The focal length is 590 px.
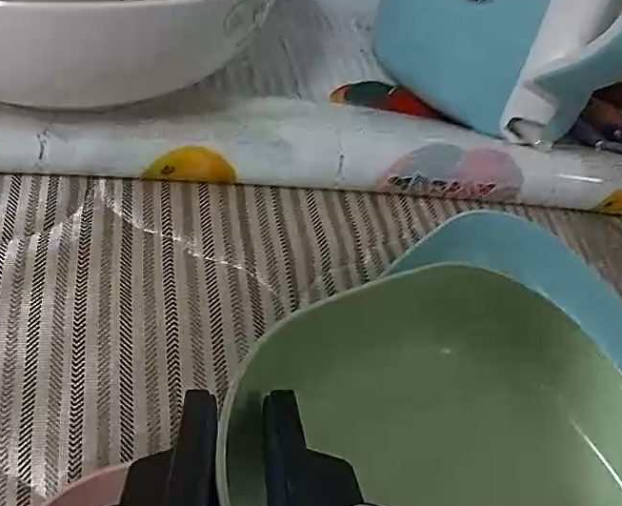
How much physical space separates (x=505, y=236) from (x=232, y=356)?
0.127m

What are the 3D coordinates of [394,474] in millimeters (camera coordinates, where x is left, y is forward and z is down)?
(-23, 147, 58)

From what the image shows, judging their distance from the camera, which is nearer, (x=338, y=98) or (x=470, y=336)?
(x=470, y=336)

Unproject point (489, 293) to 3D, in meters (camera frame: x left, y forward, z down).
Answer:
(-0.054, 0.172, 0.012)

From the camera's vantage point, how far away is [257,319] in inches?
8.22

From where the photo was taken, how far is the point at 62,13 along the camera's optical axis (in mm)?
163

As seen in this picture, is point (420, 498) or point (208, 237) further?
point (208, 237)

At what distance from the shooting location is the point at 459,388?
166 millimetres

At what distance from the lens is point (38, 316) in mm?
182

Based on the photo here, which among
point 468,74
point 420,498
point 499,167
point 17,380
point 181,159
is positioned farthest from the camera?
point 468,74

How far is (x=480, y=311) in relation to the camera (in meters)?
0.172

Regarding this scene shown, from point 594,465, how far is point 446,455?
0.054 metres

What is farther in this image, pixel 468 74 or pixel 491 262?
pixel 468 74

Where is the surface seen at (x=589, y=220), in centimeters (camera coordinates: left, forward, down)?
(-16.3, 31.5, -1.9)

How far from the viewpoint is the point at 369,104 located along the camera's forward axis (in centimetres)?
31.5

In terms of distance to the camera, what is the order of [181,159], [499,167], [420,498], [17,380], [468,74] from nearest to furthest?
[420,498] < [17,380] < [181,159] < [499,167] < [468,74]

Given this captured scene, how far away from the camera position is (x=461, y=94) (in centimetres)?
30.6

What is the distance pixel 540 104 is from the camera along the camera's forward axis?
29.0 centimetres

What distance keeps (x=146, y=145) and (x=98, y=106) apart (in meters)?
0.025

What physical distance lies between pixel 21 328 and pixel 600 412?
191 mm

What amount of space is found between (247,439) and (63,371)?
0.087 metres

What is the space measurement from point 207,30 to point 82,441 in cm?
14.7

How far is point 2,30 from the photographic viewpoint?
0.163 metres
